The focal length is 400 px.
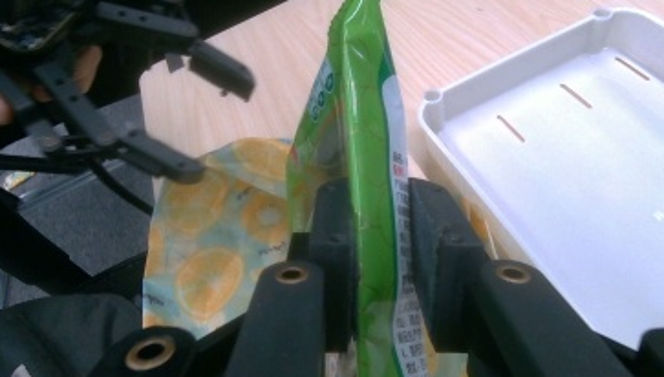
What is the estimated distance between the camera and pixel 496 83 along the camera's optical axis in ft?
1.106

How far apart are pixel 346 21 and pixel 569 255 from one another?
247mm

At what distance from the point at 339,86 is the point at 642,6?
1.414 ft

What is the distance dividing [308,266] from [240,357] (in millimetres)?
23

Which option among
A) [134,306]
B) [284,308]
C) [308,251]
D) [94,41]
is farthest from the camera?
[134,306]

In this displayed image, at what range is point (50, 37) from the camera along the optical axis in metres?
0.192

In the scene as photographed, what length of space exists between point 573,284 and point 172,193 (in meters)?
0.273

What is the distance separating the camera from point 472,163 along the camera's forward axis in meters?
0.318

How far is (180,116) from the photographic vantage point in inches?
17.82

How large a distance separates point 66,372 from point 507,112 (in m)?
0.436

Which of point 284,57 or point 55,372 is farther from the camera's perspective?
point 284,57

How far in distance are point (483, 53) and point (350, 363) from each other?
1.229 ft

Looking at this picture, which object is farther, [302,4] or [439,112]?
[302,4]

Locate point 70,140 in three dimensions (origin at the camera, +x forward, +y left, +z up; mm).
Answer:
(188, 123, 23)

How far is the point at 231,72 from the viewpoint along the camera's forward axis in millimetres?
229

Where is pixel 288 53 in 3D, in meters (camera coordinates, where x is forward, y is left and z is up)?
(0.466, 0.051, 0.158)

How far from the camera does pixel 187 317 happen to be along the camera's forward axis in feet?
0.887

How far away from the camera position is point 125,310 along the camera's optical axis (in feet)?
1.316

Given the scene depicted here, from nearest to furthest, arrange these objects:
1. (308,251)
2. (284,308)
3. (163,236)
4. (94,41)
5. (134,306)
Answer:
1. (284,308)
2. (308,251)
3. (94,41)
4. (163,236)
5. (134,306)

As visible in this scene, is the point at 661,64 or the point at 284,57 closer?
the point at 661,64

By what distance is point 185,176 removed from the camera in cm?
20.4

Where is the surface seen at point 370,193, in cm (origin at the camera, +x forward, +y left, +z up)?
(8.6, -0.8, -0.1)

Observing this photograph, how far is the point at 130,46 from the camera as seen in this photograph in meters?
0.219
